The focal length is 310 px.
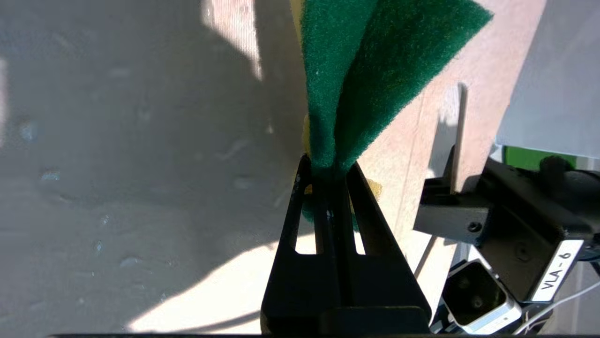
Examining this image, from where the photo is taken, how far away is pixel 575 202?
17.3cm

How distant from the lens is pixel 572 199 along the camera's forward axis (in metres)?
0.174

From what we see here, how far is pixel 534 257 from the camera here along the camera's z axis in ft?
0.523

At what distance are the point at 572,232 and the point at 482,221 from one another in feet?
0.142

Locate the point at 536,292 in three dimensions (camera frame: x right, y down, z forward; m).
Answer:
(0.126, 0.064, 0.161)

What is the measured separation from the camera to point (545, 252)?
153 millimetres

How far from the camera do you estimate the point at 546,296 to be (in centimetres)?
16.4

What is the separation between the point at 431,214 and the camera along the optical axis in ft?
0.605

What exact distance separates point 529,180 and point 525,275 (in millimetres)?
59

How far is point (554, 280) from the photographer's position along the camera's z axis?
15.8 centimetres

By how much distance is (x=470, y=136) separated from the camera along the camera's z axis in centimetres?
17.0

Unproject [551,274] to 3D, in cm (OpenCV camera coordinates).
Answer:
(12.9, 5.2, 15.5)

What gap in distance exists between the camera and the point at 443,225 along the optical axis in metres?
0.187

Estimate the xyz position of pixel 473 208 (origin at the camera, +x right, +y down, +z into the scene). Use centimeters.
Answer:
(10.2, 2.1, 18.0)
